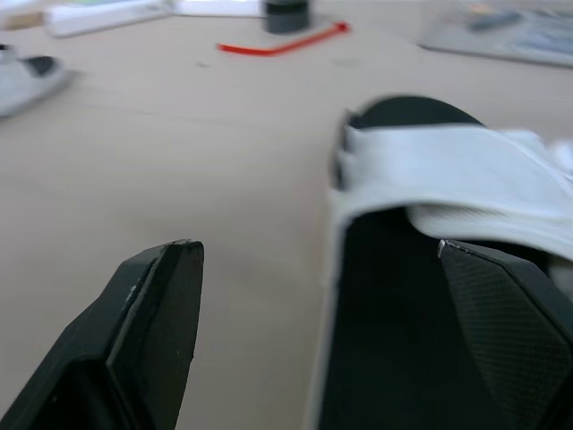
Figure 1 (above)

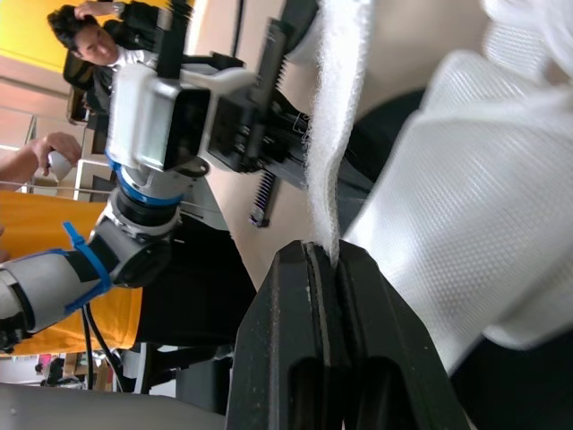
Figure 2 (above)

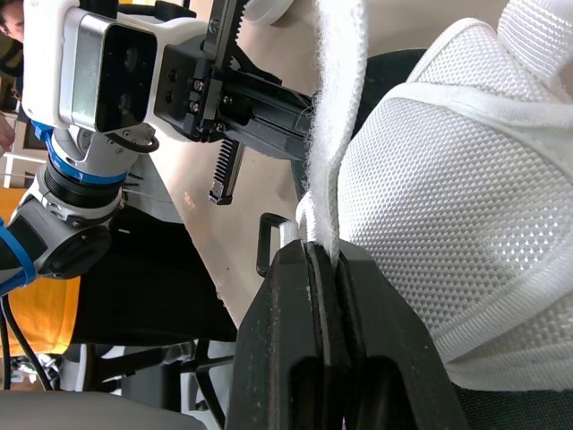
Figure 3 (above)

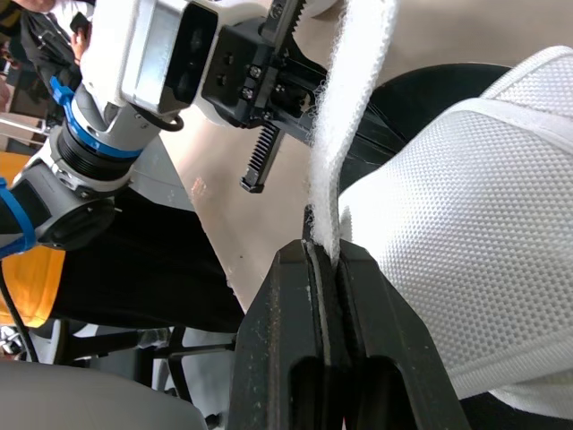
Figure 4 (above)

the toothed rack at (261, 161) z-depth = 20 centimeters
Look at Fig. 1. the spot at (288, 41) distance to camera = 38 centimeters
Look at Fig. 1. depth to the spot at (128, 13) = 49 centimeters
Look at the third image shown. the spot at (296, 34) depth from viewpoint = 24 centimeters
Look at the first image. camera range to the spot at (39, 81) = 33 centimeters
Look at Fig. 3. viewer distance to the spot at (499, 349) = 8 centimeters
